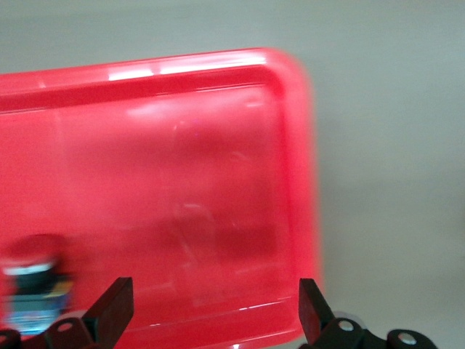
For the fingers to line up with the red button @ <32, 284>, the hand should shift 156 mm left.
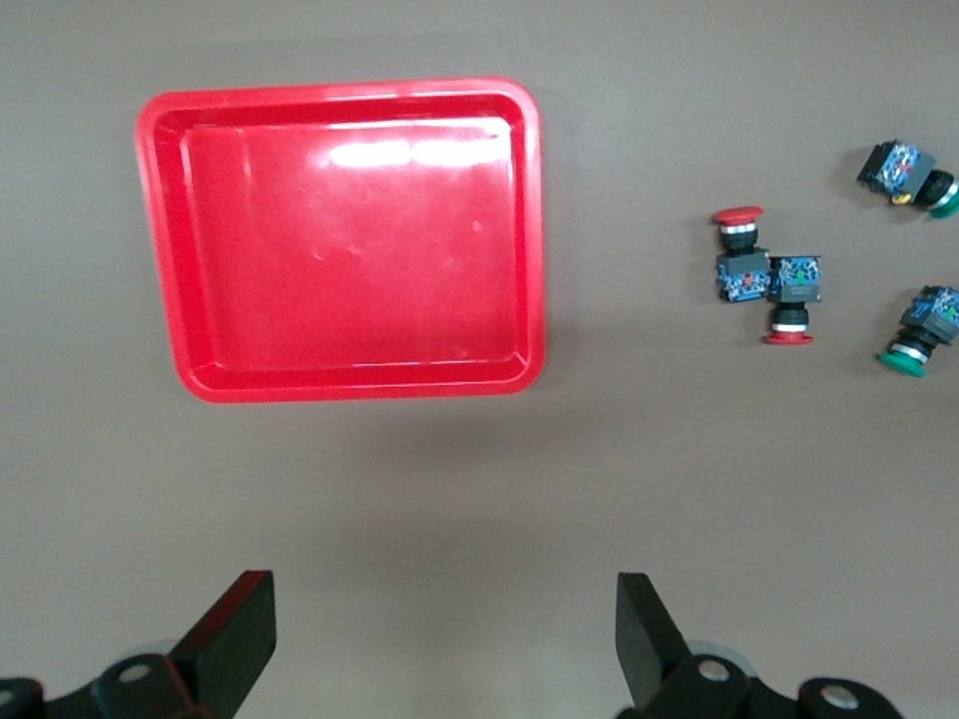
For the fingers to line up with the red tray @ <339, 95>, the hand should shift 106 mm left.
